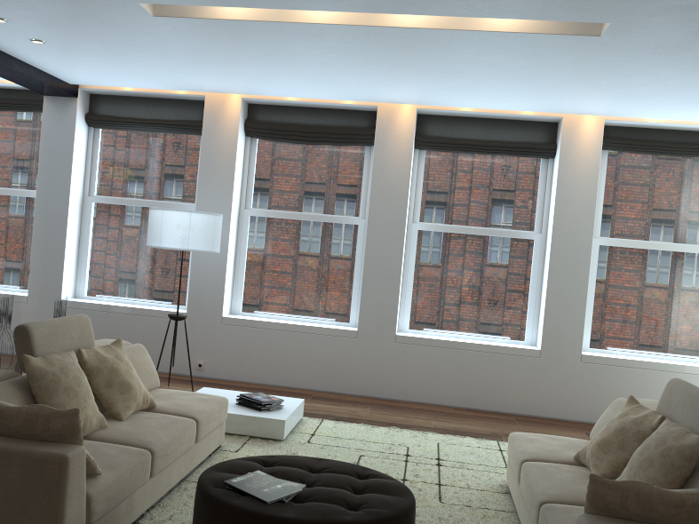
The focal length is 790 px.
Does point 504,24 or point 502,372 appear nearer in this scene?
point 504,24

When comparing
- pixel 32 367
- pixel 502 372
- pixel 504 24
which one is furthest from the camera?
pixel 502 372

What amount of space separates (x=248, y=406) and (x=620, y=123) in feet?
15.3

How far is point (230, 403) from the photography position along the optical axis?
626cm

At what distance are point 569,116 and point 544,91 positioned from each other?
1.22m

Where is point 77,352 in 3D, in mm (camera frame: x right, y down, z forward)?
(-1579, 524, 4499)

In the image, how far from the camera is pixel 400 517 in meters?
3.48

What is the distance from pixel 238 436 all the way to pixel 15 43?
3.83 meters

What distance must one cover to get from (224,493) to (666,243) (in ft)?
20.2

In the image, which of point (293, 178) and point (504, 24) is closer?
point (504, 24)

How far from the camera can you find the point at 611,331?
8.23 metres

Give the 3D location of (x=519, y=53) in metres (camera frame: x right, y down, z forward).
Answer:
(1.21, -1.49, 5.70)

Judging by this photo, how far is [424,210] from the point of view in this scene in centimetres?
845

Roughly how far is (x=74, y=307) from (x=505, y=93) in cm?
503

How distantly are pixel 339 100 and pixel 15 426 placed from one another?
569 centimetres

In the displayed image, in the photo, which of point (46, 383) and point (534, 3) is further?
point (534, 3)

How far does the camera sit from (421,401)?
810 centimetres

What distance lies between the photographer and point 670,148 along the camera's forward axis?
8050mm

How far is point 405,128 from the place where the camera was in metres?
8.10

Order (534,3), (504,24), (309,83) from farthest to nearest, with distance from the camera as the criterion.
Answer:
(309,83), (504,24), (534,3)

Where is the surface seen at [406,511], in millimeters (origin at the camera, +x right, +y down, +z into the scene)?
(254, 1118, 3548)

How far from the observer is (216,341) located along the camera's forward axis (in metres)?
8.31

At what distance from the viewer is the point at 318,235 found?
854 cm
